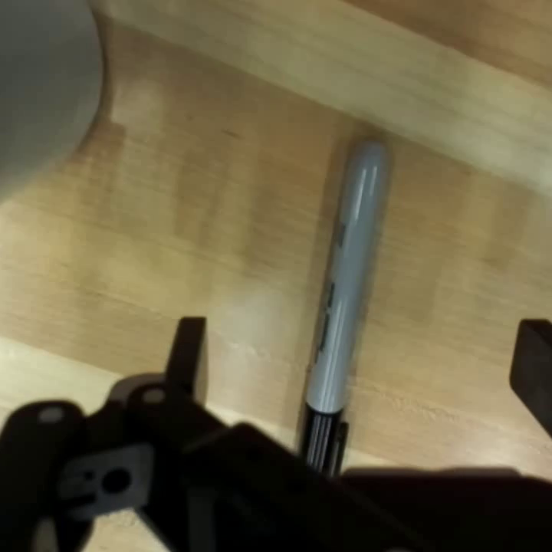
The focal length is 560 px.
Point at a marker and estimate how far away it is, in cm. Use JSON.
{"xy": [368, 167], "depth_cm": 15.9}
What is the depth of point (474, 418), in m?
0.198
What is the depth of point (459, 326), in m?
0.185
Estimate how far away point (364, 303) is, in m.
0.182
